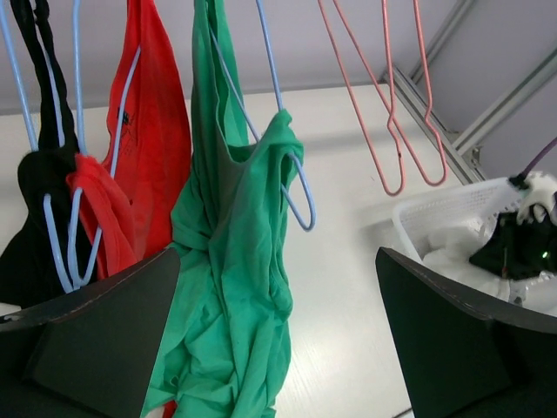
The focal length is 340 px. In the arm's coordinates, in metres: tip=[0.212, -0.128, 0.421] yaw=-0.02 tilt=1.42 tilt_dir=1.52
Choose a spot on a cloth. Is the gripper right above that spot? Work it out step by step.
Cloth: at (223, 359)
Spot straight below the gripper: (225, 359)
Gap right in the image ≈ -0.003 m
Gap up in the image ≈ 0.000 m
Image right, in the arm's axes = (cos(yaw), sin(yaw)) = (cos(-0.02), sin(-0.02)) = (1.000, -0.020)
Image up, in the arm's axes = (-sin(yaw), cos(yaw)) = (0.020, 1.000)
Move = gap right × image right + gap up × image up = -0.003 × (1.000, -0.020) + 0.000 × (0.020, 1.000) = (-0.003, 0.000) m
Target = tip + move = (0.212, -0.128) + (-0.003, 0.000) = (0.209, -0.128) m
Distance to move = √((-0.003)² + 0.000²) = 0.003 m
Lined up (within 0.02 m)? 0.003 < 0.02, so yes
